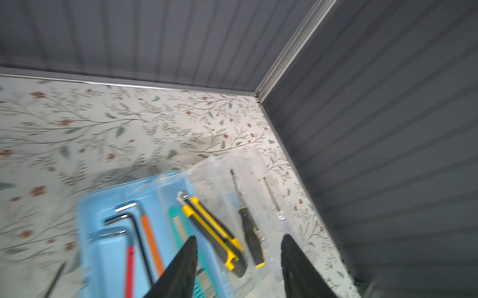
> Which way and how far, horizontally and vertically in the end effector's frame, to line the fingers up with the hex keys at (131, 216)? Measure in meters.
The sideways and vertical offset from the gripper's axis to the hex keys at (131, 216) is 0.195 meters left and 0.152 meters down.
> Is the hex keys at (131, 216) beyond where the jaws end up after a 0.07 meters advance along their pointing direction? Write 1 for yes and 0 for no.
1
